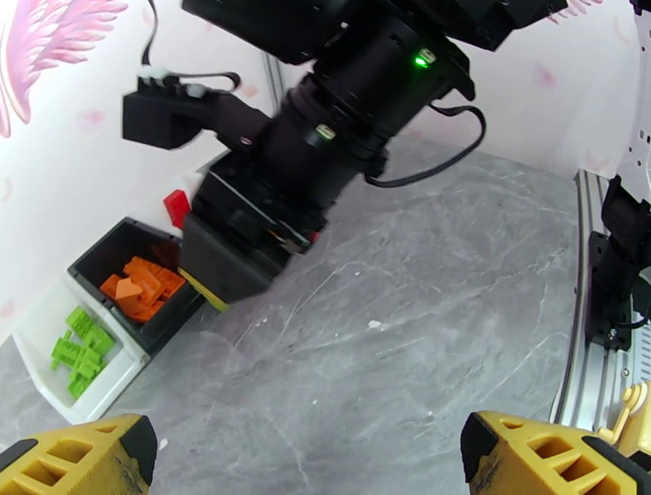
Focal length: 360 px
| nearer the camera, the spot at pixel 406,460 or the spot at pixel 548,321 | The spot at pixel 406,460. |
